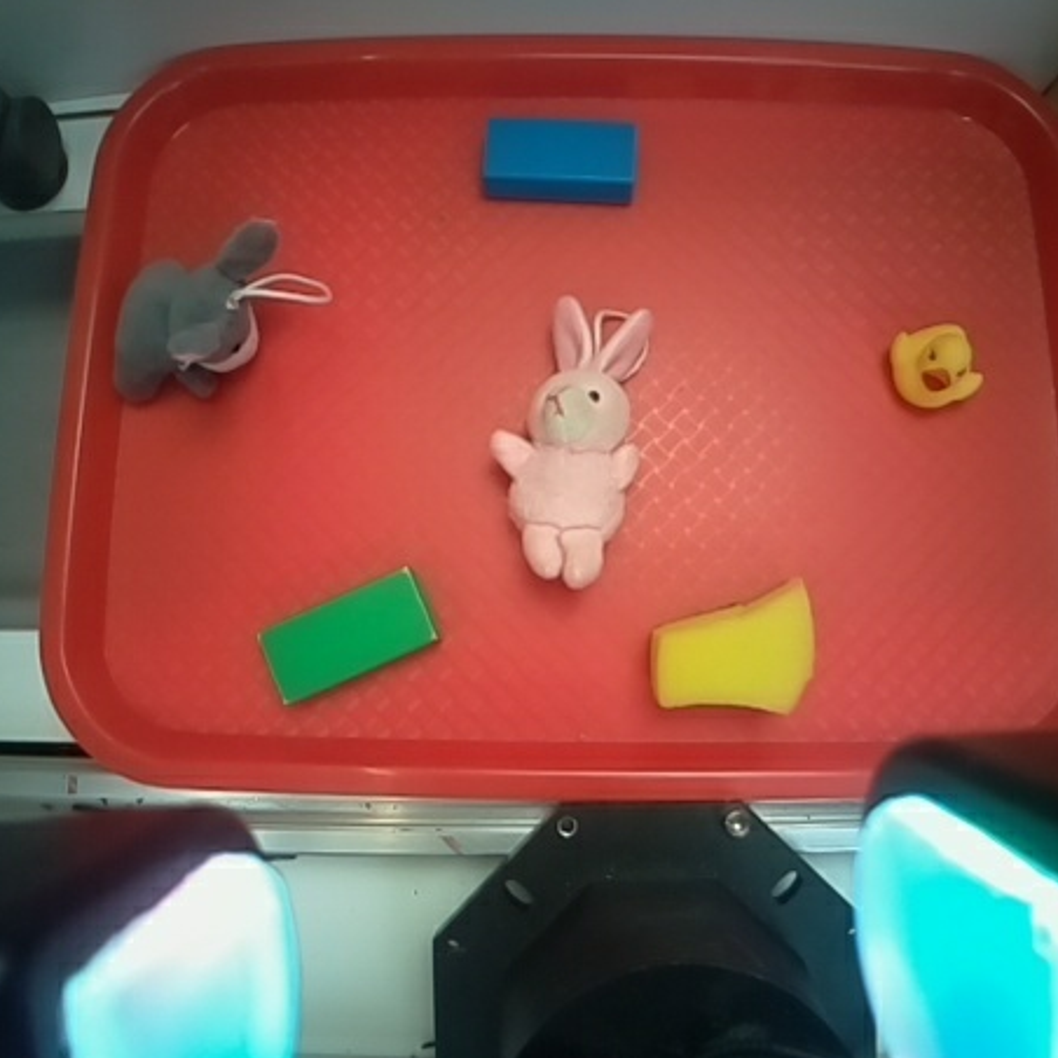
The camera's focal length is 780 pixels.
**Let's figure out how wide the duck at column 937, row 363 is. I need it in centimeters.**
3.0 cm

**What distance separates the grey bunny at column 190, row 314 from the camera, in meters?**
0.267 m

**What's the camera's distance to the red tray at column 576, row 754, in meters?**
0.272 m

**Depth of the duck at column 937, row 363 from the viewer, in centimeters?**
28.1 cm

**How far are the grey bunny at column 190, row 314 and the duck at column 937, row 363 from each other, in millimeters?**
271 mm

